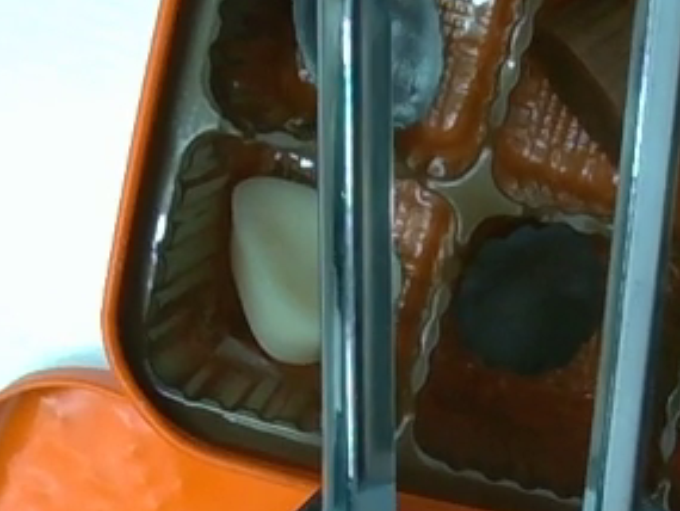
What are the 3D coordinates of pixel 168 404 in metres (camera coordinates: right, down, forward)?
(-0.025, 0.023, 0.159)

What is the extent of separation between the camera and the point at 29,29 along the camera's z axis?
0.682 feet

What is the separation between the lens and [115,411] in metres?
0.217

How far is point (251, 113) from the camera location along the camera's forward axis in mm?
167

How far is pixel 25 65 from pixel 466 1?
0.084 m

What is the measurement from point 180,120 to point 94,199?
0.063 m

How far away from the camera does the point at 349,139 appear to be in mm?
100

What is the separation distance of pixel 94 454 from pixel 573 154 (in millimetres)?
115

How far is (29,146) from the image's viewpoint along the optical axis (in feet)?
0.694

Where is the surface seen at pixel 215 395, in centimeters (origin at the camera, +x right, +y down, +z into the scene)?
(-1.9, 2.2, 16.5)

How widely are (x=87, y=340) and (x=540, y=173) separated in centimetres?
9.8

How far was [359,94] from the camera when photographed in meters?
0.099

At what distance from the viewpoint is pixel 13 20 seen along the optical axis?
208 millimetres

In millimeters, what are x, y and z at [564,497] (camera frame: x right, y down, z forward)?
(36, 38, 158)

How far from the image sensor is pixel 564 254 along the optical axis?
179 millimetres

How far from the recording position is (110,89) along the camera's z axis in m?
0.208
